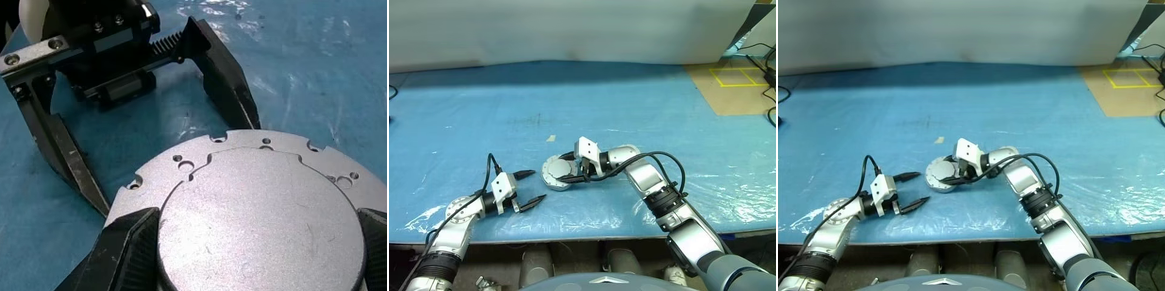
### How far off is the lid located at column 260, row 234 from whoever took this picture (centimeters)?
9.4 cm

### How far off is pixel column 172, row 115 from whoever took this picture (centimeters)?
20.7 cm

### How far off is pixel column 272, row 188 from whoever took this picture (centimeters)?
10.5 cm

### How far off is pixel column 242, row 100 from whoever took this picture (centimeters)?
17.6 cm

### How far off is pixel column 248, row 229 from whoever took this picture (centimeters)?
9.5 cm

